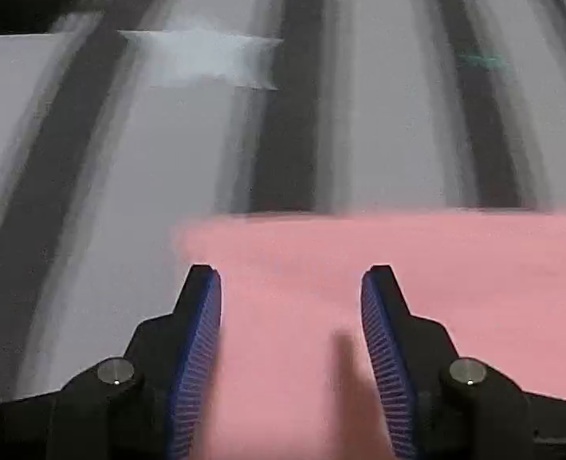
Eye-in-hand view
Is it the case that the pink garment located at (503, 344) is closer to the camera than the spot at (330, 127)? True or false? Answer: true
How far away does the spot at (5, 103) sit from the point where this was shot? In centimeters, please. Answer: approximately 18.4 centimeters
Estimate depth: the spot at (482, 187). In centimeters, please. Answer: approximately 19.5 centimeters
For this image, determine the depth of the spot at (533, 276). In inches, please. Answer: approximately 6.6 inches
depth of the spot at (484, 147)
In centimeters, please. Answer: approximately 20.8 centimeters
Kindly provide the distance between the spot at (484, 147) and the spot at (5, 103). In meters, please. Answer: approximately 0.217 meters
